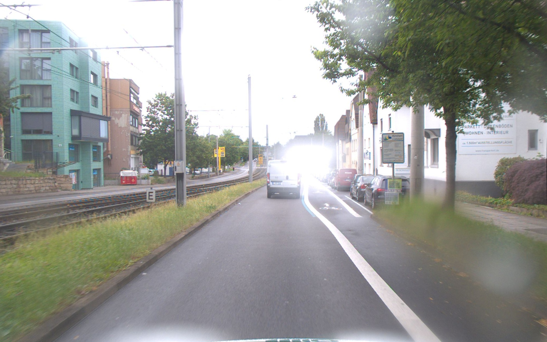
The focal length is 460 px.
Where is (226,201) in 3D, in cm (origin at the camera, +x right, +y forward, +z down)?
(-242, 2165, 148)

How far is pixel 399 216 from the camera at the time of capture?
46.8 feet

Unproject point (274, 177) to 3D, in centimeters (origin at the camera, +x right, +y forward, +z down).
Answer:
(-18, 2685, 52)

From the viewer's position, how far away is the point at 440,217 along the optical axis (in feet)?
43.3

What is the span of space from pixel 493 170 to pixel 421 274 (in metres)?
20.0

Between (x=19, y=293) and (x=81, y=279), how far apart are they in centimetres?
85

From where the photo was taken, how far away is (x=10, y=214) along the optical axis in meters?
17.1

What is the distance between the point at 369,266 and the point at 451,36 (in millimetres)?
3679

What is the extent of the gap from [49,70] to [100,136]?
10.9m

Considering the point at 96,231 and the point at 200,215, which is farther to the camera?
the point at 200,215

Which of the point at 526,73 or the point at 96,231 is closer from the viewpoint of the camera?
the point at 526,73

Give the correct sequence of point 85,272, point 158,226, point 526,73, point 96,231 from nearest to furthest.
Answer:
1. point 85,272
2. point 526,73
3. point 96,231
4. point 158,226

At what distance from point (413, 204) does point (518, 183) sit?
4555mm

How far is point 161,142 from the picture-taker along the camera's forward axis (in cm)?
7826

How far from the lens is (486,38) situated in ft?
25.2

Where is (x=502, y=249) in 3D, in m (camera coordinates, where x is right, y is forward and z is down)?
(3.71, 7.62, 1.29)

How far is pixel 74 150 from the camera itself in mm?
55505

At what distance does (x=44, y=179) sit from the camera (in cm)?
3901

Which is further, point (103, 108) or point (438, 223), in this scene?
point (103, 108)

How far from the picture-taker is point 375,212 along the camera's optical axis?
16.3m

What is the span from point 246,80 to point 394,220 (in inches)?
1357

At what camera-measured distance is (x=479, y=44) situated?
7.73 m

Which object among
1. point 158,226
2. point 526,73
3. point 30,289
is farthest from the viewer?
point 158,226
